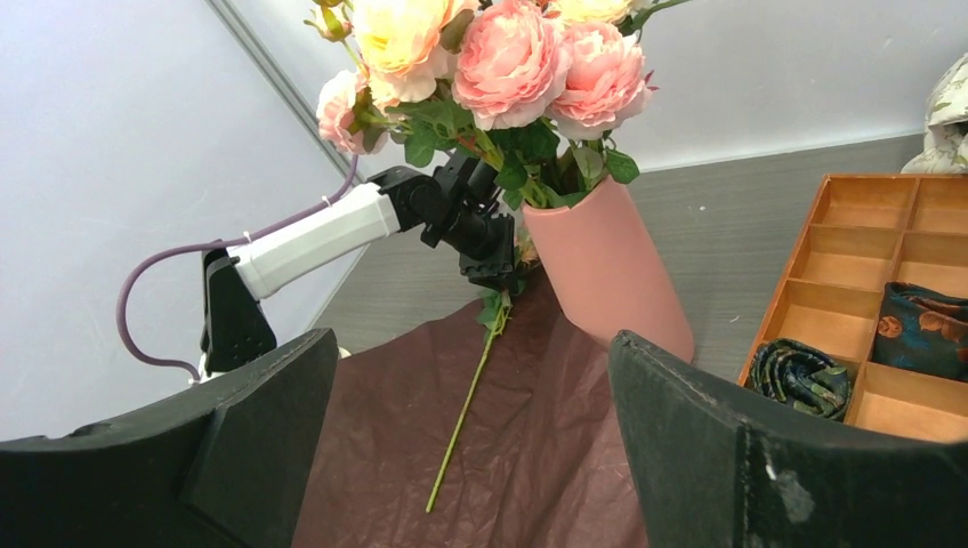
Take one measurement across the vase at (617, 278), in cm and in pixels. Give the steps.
Actual size ~ 10.5 cm
Opposite edges: (560, 304), (661, 259)
Size in the image = sqrt((661 - 560)**2 + (304 - 259)**2) = 111 px
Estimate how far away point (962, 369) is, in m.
0.396
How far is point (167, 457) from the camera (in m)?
0.070
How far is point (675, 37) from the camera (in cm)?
68.1
